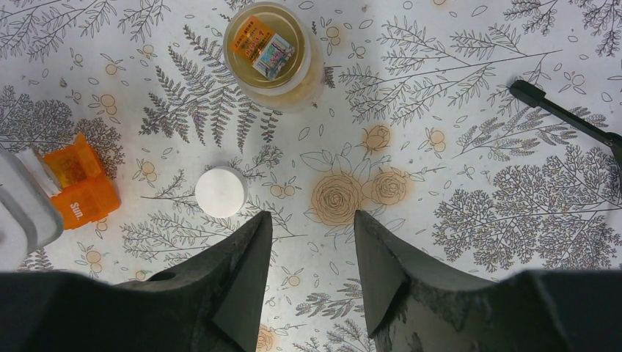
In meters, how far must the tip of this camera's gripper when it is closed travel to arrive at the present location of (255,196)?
0.114

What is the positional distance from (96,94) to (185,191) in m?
0.102

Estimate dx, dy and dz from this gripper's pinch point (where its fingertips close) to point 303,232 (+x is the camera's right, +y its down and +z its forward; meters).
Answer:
(-0.008, 0.024, 0.107)

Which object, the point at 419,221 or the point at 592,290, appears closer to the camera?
the point at 592,290

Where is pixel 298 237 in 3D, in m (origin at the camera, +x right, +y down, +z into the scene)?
(-0.012, 0.047, 0.257)

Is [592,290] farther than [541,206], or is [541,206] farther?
[541,206]

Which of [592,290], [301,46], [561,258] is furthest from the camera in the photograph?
[561,258]

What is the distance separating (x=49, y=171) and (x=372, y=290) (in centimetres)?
23.4

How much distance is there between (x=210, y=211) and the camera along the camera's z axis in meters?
0.246

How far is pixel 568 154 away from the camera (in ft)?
0.772

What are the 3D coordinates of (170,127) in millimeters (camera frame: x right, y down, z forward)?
(-113, -41, 248)

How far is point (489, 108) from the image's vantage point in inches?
9.18

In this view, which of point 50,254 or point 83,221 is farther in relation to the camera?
point 50,254

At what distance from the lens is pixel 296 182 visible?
250mm

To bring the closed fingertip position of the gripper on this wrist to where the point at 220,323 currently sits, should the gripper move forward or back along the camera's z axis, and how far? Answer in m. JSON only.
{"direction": "back", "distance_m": 0.078}

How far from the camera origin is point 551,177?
0.239 metres

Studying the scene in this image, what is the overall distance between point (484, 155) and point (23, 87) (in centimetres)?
36.3

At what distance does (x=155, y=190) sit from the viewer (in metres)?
0.257

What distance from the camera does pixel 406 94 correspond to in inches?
9.24

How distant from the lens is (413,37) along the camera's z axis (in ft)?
0.748

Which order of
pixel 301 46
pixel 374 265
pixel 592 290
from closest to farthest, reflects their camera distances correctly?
1. pixel 592 290
2. pixel 374 265
3. pixel 301 46

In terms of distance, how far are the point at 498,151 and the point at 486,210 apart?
0.151 ft

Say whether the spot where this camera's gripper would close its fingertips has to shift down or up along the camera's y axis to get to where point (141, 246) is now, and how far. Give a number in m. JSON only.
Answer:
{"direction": "down", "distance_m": 0.038}

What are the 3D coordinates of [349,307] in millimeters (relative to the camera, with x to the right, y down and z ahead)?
(30, 107, 264)

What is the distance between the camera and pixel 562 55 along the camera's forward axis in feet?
0.737

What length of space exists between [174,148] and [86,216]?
84mm

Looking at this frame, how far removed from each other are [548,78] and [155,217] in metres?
0.320
